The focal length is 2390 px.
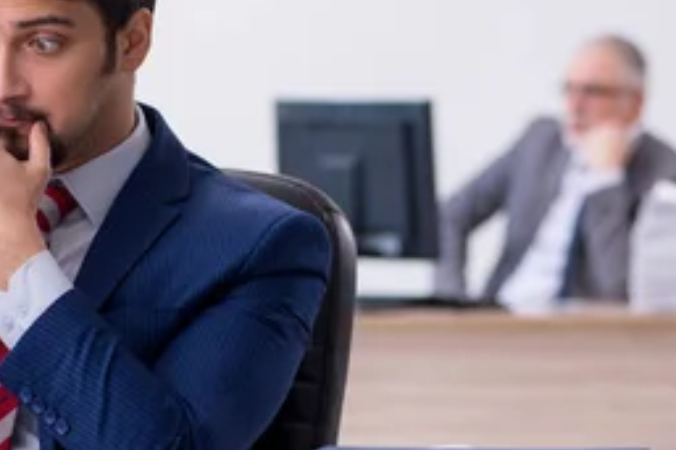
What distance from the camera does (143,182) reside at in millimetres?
2386

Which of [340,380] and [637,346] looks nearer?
[340,380]

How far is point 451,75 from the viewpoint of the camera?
6.25 meters

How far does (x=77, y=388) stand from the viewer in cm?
214

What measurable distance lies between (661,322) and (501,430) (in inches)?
15.6

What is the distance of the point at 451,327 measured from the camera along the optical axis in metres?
4.95

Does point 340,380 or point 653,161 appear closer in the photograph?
point 340,380

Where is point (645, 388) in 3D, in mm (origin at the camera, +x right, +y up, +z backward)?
(632, -335, -4928)

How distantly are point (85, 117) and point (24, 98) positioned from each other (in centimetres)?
7

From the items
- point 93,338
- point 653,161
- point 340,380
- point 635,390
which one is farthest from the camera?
point 653,161

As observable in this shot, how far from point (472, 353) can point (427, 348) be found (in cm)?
9

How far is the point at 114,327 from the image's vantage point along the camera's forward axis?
2303mm

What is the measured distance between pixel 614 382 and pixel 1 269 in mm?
2909

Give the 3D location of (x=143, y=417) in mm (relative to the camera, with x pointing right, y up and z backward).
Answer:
(-175, -172, -2146)

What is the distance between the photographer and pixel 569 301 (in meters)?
5.64

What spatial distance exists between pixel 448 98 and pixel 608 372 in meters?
1.49

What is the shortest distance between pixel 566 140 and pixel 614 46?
269 millimetres

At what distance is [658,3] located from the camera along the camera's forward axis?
6.22 m

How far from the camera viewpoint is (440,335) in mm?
4962

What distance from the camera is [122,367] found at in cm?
215

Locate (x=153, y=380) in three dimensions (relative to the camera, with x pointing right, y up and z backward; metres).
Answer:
(-0.17, -0.14, -2.17)

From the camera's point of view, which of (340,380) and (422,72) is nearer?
(340,380)

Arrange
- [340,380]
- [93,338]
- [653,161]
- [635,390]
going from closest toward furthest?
1. [93,338]
2. [340,380]
3. [635,390]
4. [653,161]
